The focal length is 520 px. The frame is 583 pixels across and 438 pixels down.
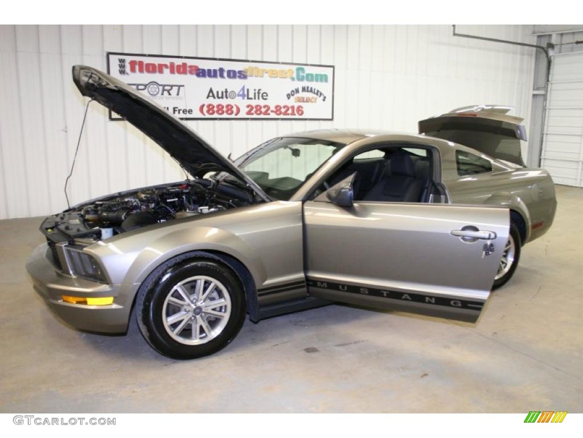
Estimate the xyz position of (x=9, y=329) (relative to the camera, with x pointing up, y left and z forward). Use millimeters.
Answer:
(-829, 2108, 3877)

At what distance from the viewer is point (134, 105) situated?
352 centimetres

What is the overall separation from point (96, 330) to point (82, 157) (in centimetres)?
534

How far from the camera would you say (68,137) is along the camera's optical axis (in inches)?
305

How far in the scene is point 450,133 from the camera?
5.85m

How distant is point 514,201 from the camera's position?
4871 millimetres

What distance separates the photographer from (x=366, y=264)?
346cm

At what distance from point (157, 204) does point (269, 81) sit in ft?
18.4

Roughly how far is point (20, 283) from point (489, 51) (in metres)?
11.1

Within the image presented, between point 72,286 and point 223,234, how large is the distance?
97cm

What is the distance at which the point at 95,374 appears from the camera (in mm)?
3223

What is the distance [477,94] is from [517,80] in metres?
1.55

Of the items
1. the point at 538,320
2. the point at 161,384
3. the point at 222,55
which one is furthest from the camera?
the point at 222,55

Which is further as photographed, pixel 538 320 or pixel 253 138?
pixel 253 138

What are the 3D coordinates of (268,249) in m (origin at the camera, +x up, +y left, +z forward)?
(-0.20, 0.15, 3.47)

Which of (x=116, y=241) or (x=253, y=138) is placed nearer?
(x=116, y=241)

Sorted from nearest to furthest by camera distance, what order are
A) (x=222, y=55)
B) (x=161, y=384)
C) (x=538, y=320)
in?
(x=161, y=384) < (x=538, y=320) < (x=222, y=55)

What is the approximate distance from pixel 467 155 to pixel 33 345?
3993mm

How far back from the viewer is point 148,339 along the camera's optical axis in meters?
3.24

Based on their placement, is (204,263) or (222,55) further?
(222,55)

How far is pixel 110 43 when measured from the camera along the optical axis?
7.70 metres

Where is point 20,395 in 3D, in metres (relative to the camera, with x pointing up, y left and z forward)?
(-1.01, 1.56, 2.97)

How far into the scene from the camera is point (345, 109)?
1013 centimetres
